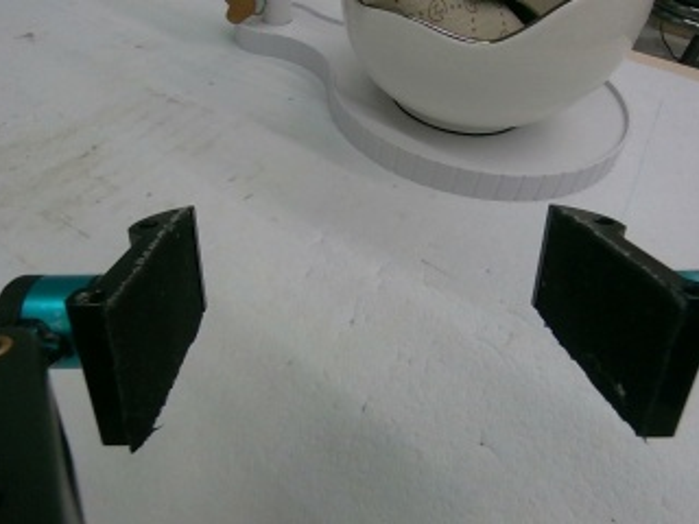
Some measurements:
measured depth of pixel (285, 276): 0.19 metres
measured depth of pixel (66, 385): 0.14 metres
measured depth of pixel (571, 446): 0.15 metres
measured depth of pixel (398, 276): 0.19 metres
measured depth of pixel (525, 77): 0.19 metres
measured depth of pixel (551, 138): 0.24 metres
